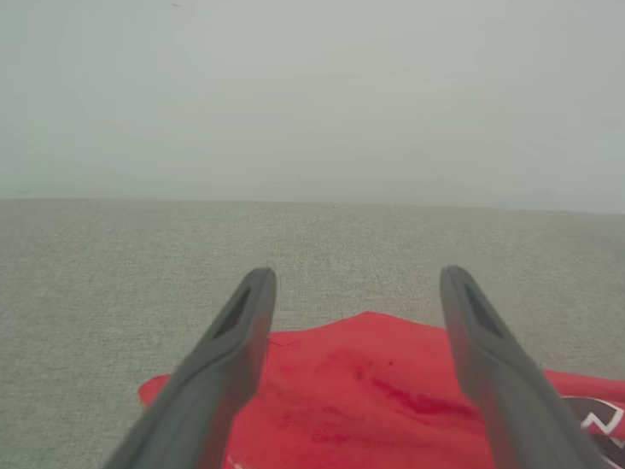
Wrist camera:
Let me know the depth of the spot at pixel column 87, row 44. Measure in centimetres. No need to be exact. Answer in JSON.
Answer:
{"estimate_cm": 55}
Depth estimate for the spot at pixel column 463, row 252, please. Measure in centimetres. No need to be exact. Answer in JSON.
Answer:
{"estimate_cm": 38}
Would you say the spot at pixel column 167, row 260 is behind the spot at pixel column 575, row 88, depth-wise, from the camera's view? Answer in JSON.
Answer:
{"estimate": false}
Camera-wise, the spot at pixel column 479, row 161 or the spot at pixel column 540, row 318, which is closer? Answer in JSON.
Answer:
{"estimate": "spot at pixel column 540, row 318"}
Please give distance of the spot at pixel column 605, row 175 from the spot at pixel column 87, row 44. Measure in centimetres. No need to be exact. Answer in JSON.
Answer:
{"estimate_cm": 80}
